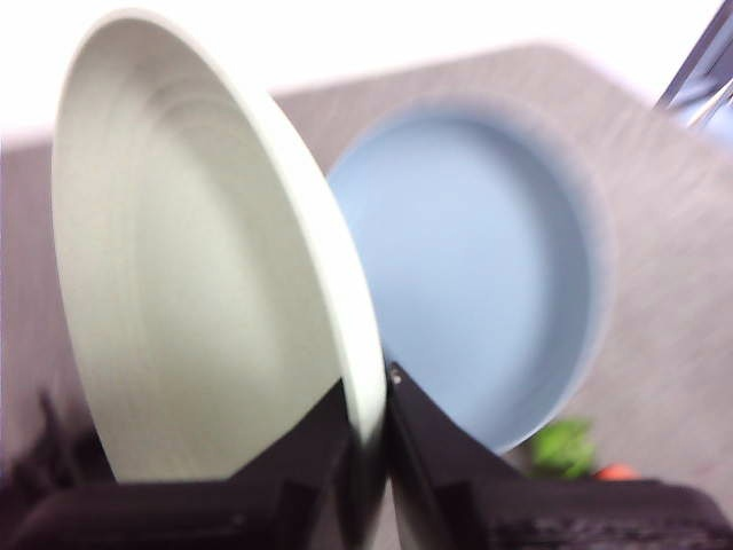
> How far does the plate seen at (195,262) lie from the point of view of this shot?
Its depth is about 0.191 m.
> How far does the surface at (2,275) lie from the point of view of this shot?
Its depth is about 0.401 m.
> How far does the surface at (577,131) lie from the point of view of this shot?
Its depth is about 0.697 m.
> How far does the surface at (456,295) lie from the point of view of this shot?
Its depth is about 0.320 m.
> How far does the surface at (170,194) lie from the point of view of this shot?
Its depth is about 0.192 m.
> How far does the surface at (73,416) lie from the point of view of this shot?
Its depth is about 0.328 m.
